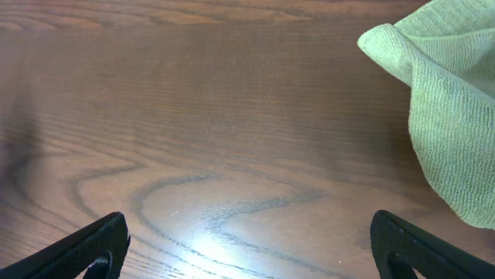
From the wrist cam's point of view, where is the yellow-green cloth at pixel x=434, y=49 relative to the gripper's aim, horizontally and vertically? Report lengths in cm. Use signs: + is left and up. [-16.4, +5.1]
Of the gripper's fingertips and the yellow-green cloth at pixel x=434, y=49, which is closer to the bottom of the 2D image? the gripper's fingertips
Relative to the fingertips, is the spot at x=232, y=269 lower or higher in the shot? lower
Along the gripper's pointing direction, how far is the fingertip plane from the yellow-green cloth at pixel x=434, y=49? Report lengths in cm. 15.9
